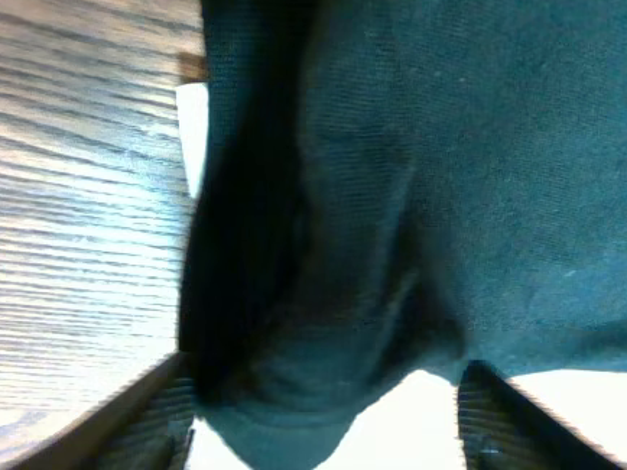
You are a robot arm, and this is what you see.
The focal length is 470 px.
(1) In the tool frame, what's the up-or-down component of the offset to the black fabric at (x=497, y=193) from the tool axis?
Solution: 3.0cm up
(2) How far across, left or right, is the black fabric at (x=497, y=193) from the jaws?
Solution: 3.7cm right
(3) What distance along the pointing axis separates the jaws from the black fabric at (x=497, y=193)?
Solution: Around 2.4cm
